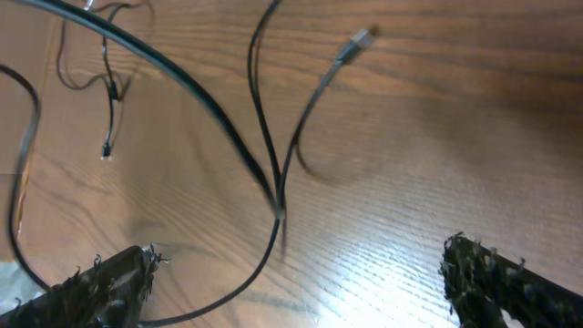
(1) What depth does the camera see pixel (230, 154) at (centimetres)?
Solution: 31.0 cm
(2) what is distance of pixel (423, 76) to the camera
Report lengths in centimetres.
Solution: 20.6 cm
(3) Which has the larger depth value, pixel (391, 146) or pixel (186, 261)?
Solution: Pixel (186, 261)
(4) Which is the more faraway one, pixel (284, 108) or pixel (360, 162)?
Solution: Pixel (284, 108)
(5) how far between pixel (423, 76) and pixel (230, 154)
Report lengths in centimetres.
Solution: 19.5 cm
(6) Let me know the depth of pixel (124, 62). Report lengths in centimetres.
Solution: 46.5 cm
